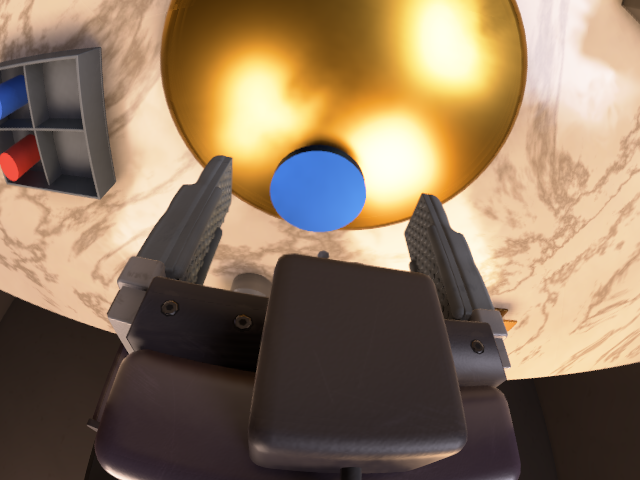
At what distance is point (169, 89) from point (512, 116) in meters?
0.236

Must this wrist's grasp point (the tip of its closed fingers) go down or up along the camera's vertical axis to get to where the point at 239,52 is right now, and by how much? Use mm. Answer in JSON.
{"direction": "up", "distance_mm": 92}

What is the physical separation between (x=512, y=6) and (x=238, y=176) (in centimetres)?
22.4

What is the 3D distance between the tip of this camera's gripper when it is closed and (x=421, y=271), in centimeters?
6.0

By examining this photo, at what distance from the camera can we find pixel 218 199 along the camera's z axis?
4.71 inches

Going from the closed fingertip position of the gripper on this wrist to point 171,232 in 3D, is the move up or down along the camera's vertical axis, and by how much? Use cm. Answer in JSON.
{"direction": "down", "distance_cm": 2.0}

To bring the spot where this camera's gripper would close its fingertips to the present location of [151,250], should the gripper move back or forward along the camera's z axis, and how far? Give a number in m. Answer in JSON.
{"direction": "back", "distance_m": 0.067}

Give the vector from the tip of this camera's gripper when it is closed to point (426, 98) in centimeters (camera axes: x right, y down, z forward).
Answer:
(6.5, -6.8, 2.1)

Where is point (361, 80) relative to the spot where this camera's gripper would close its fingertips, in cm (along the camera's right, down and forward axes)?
(2.3, -7.5, 1.6)

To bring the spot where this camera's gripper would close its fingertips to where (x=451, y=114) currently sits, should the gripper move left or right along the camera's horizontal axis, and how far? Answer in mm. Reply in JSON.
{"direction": "right", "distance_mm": 84}

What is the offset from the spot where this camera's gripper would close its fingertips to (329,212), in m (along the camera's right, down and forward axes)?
(0.005, 0.002, 0.071)

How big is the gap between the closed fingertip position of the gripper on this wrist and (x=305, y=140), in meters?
0.064

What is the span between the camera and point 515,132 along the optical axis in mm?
210

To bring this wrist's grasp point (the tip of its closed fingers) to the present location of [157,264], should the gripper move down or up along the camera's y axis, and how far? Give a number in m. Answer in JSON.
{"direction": "down", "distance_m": 0.029}

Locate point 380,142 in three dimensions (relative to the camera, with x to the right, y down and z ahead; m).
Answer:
(0.041, -0.065, 0.200)

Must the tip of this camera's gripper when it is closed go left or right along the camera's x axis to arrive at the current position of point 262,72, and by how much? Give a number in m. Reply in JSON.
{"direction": "left", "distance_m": 0.038}

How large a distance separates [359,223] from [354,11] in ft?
0.510

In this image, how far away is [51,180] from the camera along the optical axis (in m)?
0.227

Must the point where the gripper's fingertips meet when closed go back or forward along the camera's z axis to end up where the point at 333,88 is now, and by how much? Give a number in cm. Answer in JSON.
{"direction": "forward", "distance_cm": 2.1}

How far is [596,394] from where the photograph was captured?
143.9cm
